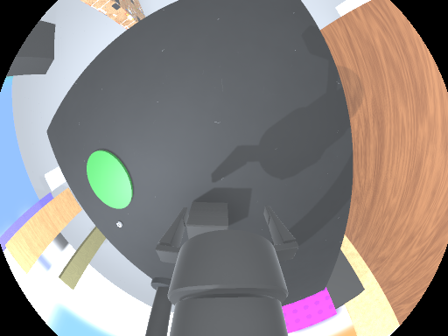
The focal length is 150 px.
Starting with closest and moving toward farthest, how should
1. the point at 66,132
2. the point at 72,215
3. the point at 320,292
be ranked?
the point at 66,132 < the point at 320,292 < the point at 72,215

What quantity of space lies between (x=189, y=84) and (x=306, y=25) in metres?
0.17

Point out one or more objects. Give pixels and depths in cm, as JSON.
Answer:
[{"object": "coaster", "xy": [109, 179], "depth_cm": 17.5}, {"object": "block", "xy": [206, 218], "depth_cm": 16.0}]

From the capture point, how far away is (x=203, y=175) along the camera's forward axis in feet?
0.58

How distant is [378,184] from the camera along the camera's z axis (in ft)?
1.03

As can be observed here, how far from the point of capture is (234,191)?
186 mm

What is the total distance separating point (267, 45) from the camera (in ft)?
0.39

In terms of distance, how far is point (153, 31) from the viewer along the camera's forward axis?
0.11 m

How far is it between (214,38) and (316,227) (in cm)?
32.8

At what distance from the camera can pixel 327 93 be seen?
137mm

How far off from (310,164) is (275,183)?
0.05 metres

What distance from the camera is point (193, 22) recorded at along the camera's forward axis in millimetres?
107

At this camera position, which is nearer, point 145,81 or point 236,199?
point 145,81

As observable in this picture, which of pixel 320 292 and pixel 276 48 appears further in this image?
pixel 320 292

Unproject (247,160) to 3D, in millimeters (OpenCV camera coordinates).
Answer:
(27, -9, 170)

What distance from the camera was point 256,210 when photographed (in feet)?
0.65

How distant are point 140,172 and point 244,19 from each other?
231mm

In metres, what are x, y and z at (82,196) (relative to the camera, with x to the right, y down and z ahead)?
(-0.282, 0.057, 0.193)
